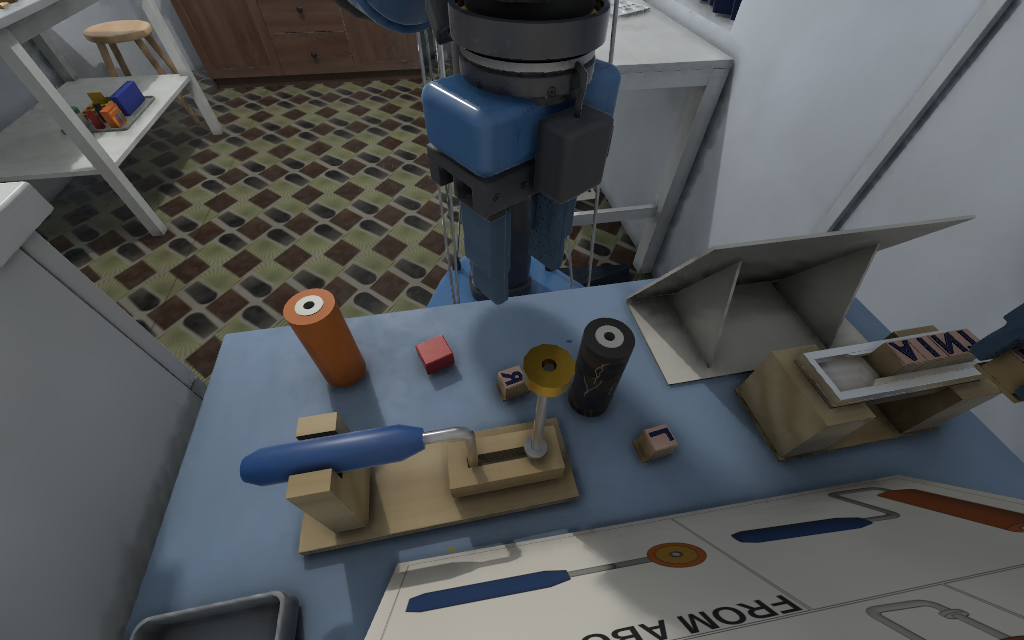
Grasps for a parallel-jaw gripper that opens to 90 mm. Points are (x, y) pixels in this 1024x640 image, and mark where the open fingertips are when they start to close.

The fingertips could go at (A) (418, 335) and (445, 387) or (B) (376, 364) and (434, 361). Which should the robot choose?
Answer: A

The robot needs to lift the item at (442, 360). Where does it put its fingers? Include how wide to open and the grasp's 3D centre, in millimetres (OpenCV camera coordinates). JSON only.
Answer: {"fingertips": [[412, 368], [458, 348]], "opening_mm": 51, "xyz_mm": [-78, 40, 407]}

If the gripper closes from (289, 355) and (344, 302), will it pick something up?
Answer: Yes

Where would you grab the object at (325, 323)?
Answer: [[286, 345], [355, 313]]

